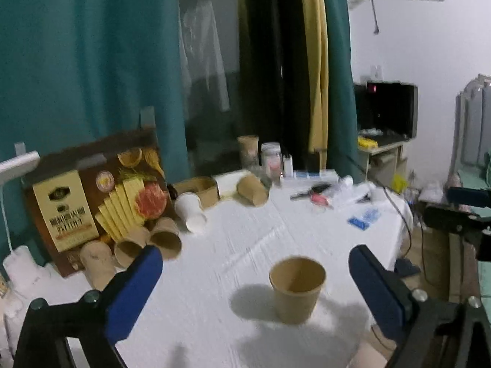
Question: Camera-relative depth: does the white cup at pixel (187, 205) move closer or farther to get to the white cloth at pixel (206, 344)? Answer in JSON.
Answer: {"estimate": "closer"}

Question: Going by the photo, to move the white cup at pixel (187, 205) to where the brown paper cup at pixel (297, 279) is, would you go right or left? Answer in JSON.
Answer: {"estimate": "right"}

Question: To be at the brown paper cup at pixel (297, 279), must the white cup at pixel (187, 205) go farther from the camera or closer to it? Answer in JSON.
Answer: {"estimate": "closer"}

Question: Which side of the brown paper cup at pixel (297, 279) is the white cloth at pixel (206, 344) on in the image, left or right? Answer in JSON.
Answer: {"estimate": "left"}

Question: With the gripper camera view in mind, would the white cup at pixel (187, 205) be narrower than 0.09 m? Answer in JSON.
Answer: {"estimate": true}

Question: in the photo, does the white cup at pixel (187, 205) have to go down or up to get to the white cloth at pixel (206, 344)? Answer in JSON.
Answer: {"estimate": "down"}

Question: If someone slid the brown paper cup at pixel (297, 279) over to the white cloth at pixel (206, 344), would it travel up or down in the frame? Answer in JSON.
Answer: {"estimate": "down"}

